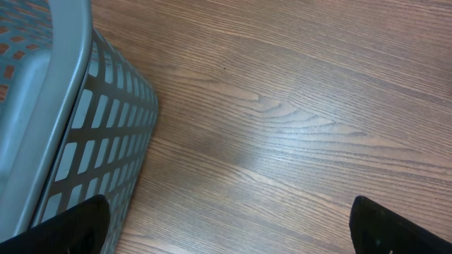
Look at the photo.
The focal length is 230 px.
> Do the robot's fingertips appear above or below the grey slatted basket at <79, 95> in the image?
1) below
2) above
1
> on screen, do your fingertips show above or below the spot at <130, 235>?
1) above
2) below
1
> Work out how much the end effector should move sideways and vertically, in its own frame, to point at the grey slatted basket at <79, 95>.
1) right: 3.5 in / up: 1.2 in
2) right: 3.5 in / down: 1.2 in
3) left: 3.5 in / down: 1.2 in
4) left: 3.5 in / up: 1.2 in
4
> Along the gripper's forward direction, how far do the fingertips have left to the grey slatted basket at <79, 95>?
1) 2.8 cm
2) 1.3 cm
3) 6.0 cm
3
